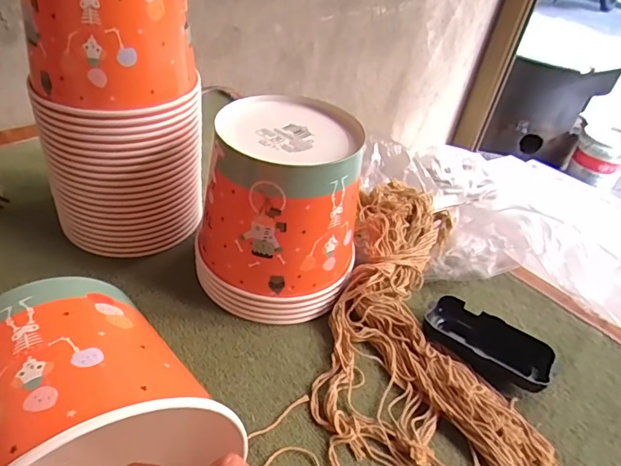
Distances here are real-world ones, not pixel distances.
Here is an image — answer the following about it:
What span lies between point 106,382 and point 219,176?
0.22 metres

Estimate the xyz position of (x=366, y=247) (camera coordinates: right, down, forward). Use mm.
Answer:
(56, 16, 499)

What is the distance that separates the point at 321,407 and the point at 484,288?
240 mm

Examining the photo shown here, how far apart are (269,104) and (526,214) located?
0.955ft

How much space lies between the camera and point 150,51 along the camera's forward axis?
393 mm

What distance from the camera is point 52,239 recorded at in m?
0.50

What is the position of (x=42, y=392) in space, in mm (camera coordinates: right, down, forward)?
(-128, 76, 211)

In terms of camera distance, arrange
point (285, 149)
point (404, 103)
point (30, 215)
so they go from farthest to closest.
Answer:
point (404, 103), point (30, 215), point (285, 149)

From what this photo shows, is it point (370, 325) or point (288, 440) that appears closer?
point (288, 440)

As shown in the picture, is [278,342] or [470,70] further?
[470,70]

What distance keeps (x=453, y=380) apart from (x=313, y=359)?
0.12 m

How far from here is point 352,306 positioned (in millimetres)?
462

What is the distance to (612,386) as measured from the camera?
46.0 centimetres

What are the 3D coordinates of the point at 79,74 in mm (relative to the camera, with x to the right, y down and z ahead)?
(-194, -133, 380)

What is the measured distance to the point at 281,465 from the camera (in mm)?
353

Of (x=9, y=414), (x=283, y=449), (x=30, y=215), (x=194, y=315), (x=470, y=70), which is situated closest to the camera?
(x=9, y=414)

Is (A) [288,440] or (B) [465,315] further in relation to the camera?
(B) [465,315]

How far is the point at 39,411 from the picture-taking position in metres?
0.20

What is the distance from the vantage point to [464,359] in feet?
1.45

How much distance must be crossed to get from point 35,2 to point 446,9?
1.16 m

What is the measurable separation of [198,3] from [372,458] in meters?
0.74

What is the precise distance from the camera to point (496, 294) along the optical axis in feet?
1.74

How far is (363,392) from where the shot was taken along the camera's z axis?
1.357 ft
